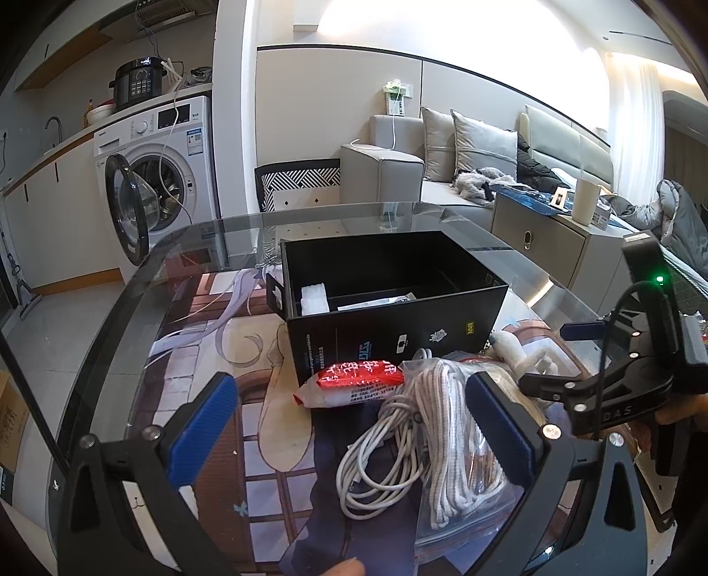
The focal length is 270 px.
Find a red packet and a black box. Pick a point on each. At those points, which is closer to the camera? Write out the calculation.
Red packet: pixel (348, 383), depth ≈ 14.5 cm
Black box: pixel (453, 313), depth ≈ 19.9 cm
Compare the depths: 14.5 < 19.9
Answer: red packet
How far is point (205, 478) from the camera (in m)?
0.13
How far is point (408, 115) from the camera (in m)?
1.46
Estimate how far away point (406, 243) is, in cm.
28.9
